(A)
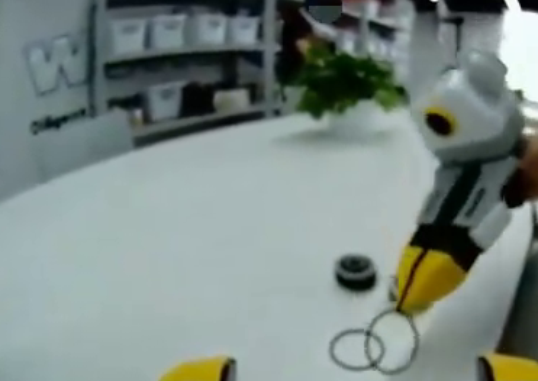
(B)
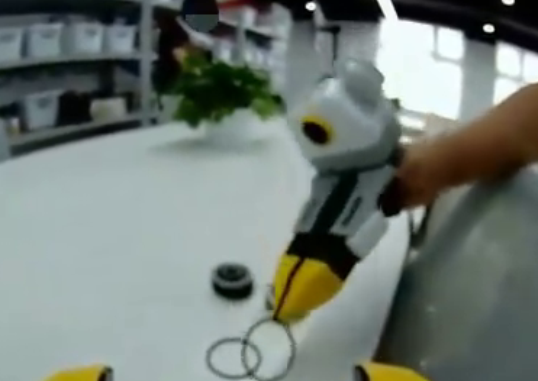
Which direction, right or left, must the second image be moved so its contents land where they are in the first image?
right
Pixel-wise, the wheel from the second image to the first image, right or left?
right
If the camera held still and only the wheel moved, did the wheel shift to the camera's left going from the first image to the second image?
yes
